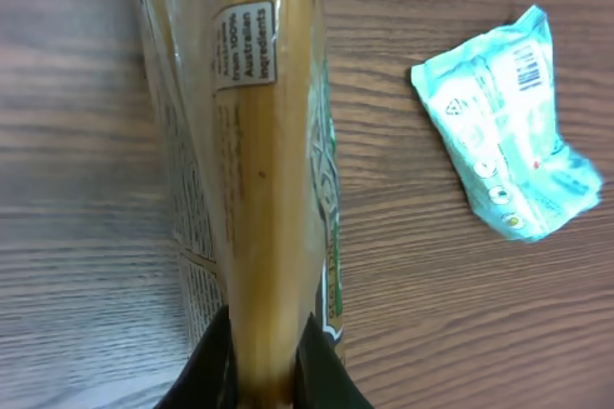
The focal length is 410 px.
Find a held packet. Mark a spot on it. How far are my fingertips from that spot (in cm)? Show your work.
Where the fingertips would meet: pixel (264, 331), depth ≈ 9.5 cm
Held packet: pixel (507, 134), depth ≈ 23.5 cm
Ahead = object depth − fingertip depth = 23.5 − 9.5 = 14.0 cm
Right of the fingertips ≈ 14.1 cm
Down from the fingertips ≈ -6.3 cm
Straight-line distance = √(ahead² + right² + down²) = √(14.0² + 14.1² + (-6.3)²) = 20.8 cm
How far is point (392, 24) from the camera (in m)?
0.22
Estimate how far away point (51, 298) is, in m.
0.18
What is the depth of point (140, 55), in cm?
18.0
